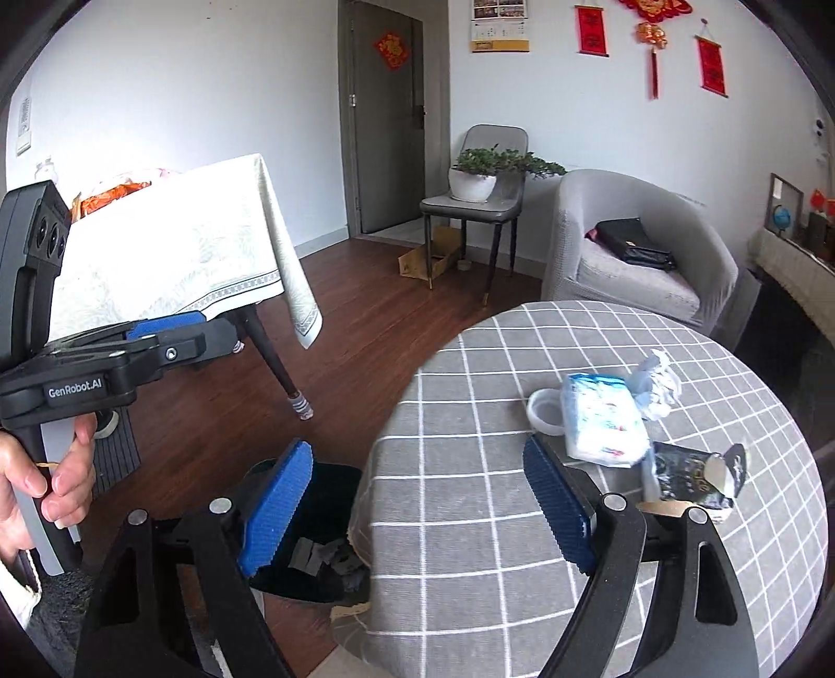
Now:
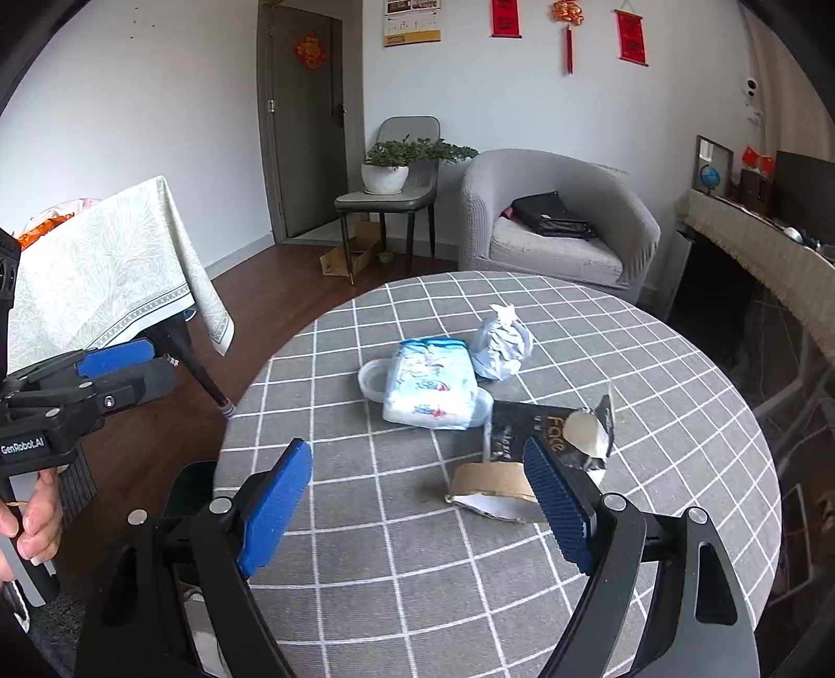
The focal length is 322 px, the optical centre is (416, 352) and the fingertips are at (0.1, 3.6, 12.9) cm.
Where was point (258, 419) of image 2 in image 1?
[418, 443]
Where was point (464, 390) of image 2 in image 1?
[638, 432]
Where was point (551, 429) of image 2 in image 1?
[696, 471]
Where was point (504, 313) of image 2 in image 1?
[663, 358]
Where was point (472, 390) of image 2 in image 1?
[643, 432]
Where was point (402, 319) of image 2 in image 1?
[548, 346]
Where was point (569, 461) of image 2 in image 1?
[712, 501]
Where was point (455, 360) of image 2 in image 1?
[624, 400]
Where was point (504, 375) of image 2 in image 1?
[655, 417]
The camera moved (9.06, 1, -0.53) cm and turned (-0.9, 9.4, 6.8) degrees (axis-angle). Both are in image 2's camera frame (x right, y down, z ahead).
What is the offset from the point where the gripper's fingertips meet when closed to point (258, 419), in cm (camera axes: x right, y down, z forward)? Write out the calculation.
Match in image 1: (418, 443)
Lens distortion: too large to triangulate
Depth by eye ~ 21.4 cm
Right of the camera ~ -11.7 cm
Down from the camera ~ 5.0 cm
Offset = (right, down, depth) - fingertips = (-11.7, 5.0, 21.4) - (0.1, 3.6, 12.9) = (-11.8, 1.4, 8.5) cm
Is that point where the fingertips would close? no
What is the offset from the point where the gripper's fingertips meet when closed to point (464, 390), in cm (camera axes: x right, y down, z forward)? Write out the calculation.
Match in image 1: (638, 432)
Lens distortion: too large to triangulate
Depth by eye ~ 19.8 cm
Right of the camera = (x - centre x) * depth / focal length = (464 - 416) * 19.8 / 322 = 3.0 cm
Down from the camera = (y - centre y) * depth / focal length = (390 - 352) * 19.8 / 322 = 2.3 cm
Offset = (right, down, depth) - fingertips = (3.0, 2.3, 19.8) - (0.1, 3.6, 12.9) = (2.9, -1.3, 6.9) cm
Is that point where the fingertips would close? no
